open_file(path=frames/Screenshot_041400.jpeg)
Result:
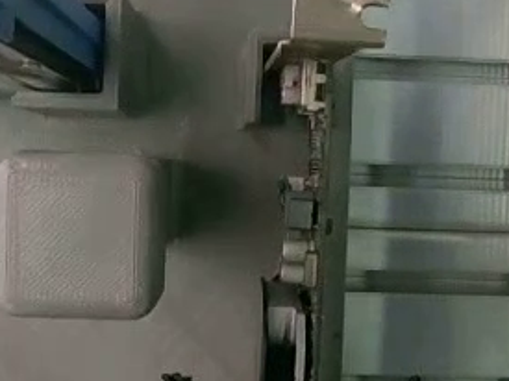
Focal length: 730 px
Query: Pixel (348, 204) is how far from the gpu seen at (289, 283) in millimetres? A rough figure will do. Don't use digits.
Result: Seventy-six millimetres.
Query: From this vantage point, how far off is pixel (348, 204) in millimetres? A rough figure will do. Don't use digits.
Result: Two hundred sixty-nine millimetres.
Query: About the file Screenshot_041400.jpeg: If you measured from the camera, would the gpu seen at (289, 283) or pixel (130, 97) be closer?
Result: The gpu seen at (289, 283).
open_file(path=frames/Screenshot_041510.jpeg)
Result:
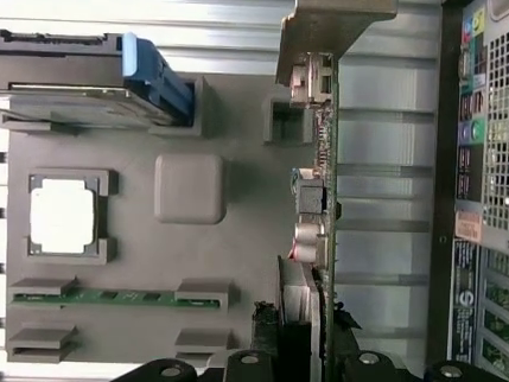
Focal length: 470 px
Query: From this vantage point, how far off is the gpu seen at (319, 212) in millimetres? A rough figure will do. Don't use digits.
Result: One hundred forty-one millimetres.
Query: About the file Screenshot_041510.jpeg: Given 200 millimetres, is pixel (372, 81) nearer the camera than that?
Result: No.
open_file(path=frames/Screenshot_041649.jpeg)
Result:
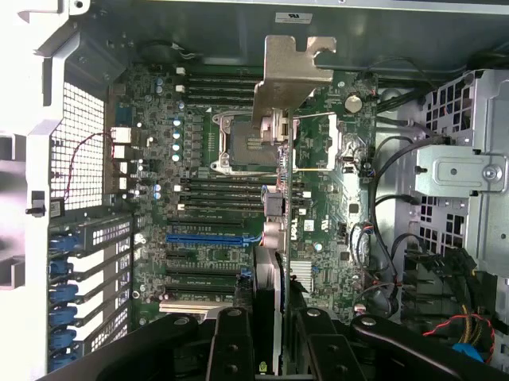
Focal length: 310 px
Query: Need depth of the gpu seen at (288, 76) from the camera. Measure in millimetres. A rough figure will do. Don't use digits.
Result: One hundred seven millimetres.
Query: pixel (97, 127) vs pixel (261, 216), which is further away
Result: Pixel (261, 216).
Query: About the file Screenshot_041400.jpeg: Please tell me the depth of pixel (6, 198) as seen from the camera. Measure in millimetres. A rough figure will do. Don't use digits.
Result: One hundred twenty-six millimetres.
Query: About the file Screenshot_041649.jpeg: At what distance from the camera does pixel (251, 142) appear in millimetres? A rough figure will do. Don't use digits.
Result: Three hundred sixty-nine millimetres.
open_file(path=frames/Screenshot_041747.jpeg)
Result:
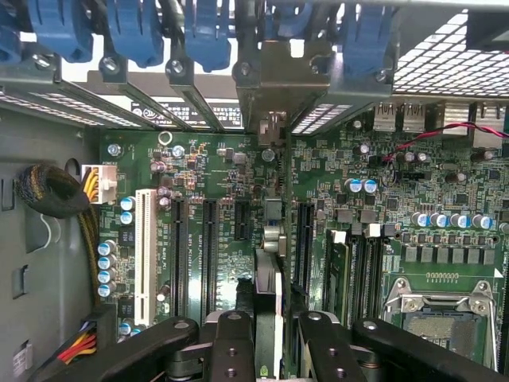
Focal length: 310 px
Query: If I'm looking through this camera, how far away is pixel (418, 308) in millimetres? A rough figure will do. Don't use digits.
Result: Two hundred eight millimetres.
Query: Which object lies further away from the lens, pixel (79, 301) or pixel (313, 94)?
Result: Pixel (79, 301).
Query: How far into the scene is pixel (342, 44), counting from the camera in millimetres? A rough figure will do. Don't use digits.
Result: Eighty-four millimetres.
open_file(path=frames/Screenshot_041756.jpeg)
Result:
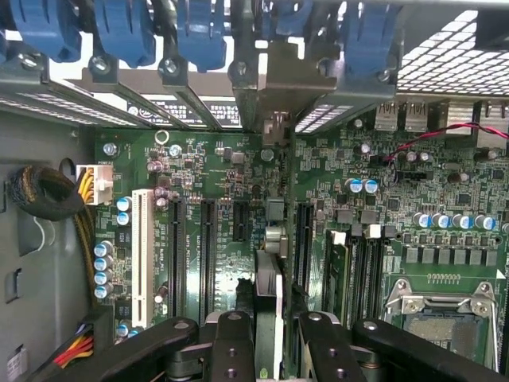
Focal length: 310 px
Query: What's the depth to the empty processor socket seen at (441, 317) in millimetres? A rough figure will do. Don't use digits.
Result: Two hundred seven millimetres.
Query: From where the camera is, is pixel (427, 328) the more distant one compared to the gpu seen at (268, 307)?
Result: Yes.
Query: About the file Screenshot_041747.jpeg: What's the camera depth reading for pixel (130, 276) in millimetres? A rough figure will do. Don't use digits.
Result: Two hundred eight millimetres.
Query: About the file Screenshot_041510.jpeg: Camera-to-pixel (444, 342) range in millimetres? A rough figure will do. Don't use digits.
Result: Three hundred twenty-four millimetres.
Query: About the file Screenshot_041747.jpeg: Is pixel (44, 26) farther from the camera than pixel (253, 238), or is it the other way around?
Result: Pixel (253, 238).
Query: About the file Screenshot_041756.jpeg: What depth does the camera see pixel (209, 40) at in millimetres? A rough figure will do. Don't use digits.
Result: Seventy-eight millimetres.
